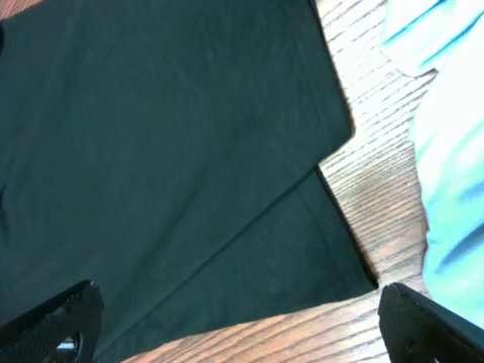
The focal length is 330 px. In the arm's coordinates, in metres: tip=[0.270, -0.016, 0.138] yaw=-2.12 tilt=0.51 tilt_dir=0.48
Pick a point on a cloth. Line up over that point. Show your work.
Cloth: pixel (136, 120)
Going straight down, the gripper lands at: (333, 197)
Error right in the picture ≈ -0.177 m
Error up in the picture ≈ 0.052 m
Picture right, in the arm's axes = (cos(yaw), sin(yaw)) = (cos(-2.12), sin(-2.12)) = (-0.522, -0.853)
Picture up, in the arm's axes = (-sin(yaw), cos(yaw)) = (0.853, -0.522)
Move = error right × picture right + error up × picture up = -0.177 × (-0.522, -0.853) + 0.052 × (0.853, -0.522) = (0.137, 0.124) m
Target = tip + move = (0.270, -0.016) + (0.137, 0.124) = (0.407, 0.108) m
Length of the move = √(0.137² + 0.124²) = 0.185 m
Already lined up (within 0.02 m)? 0.185 ≥ 0.02, so no
